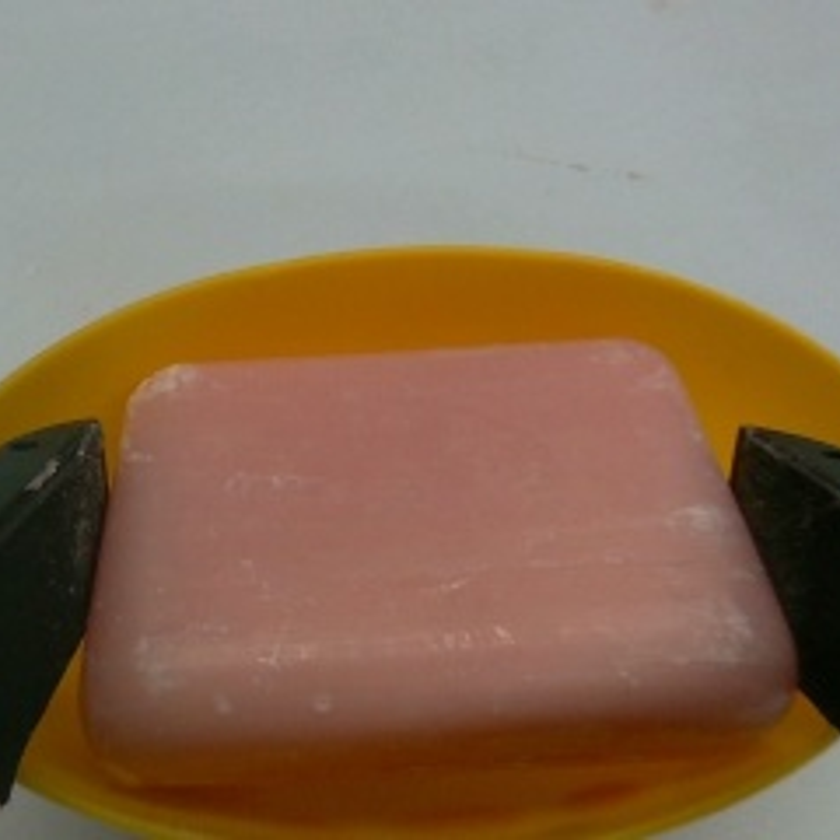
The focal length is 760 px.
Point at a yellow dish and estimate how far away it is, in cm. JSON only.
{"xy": [404, 299], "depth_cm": 10.9}
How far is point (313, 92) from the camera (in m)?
0.20
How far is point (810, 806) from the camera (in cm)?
12.8
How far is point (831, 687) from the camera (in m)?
0.08
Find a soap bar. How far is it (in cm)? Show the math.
Location: (428, 568)
Opposite edges: (419, 350), (443, 762)
Span in pixels = √((443 − 419)² + (762 − 350)²) = 413 px
Actual span ≈ 4.2 cm
Distance from the camera = focal length × actual span ÷ span in pixels = 760 × 4.2 ÷ 413 = 7.7 cm
